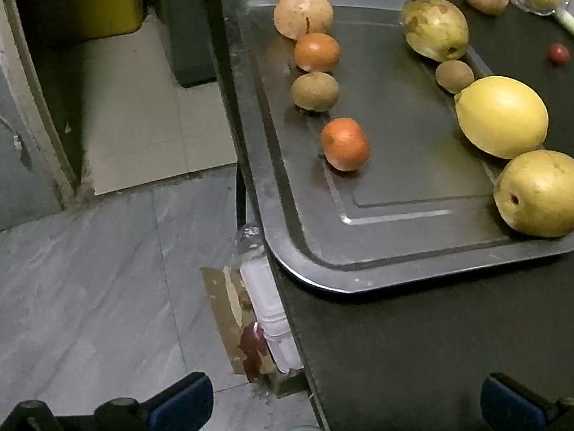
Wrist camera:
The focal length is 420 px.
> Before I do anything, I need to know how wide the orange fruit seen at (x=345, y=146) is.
Roughly 2.4 cm.
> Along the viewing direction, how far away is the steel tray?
Roughly 24.1 cm.
